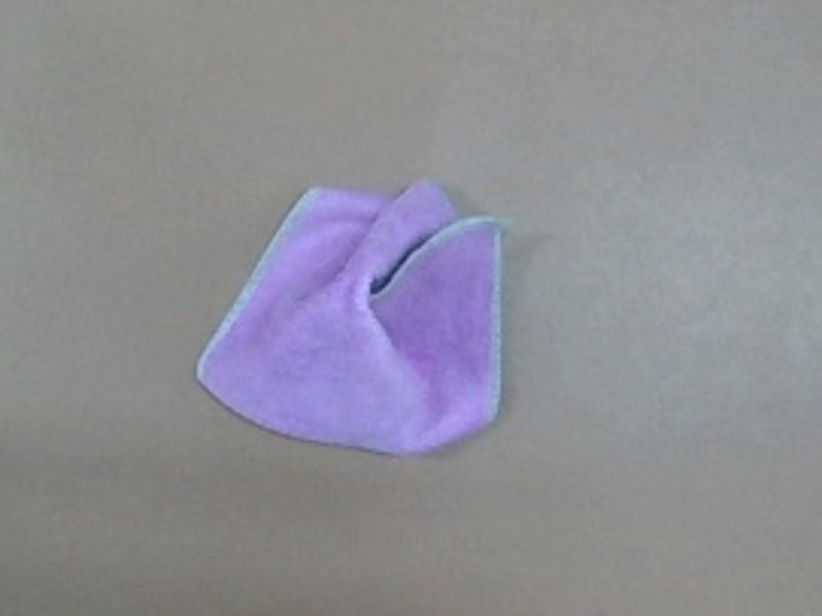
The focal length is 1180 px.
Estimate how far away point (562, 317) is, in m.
0.61
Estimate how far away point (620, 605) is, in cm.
62.0
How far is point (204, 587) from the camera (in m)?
0.62
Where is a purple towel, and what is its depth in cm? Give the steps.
Pixel: (362, 335)
Endpoints: (229, 318), (498, 318)
Size in the image = 498 - 229 = 269 px
True size ≈ 13.8 cm
Distance from the camera = focal length * true size / size in the image = 1180 * 13.8 / 269 = 60.5 cm
